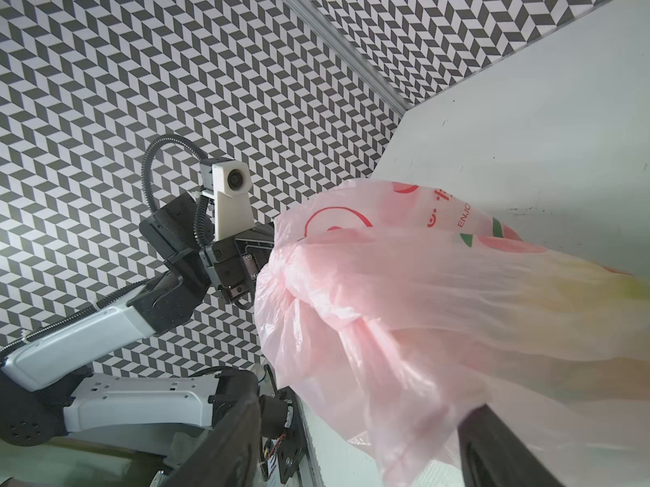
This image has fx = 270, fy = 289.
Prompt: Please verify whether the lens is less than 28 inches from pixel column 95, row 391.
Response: Yep

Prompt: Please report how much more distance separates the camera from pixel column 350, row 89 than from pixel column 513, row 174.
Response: ~18.2 inches

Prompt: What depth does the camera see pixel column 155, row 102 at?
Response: ~26.4 inches

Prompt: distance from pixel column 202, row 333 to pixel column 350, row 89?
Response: ~30.0 inches

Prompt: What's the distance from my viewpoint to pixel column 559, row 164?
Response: ~11.0 inches

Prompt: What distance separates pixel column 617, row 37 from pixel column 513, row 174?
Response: ~6.8 inches

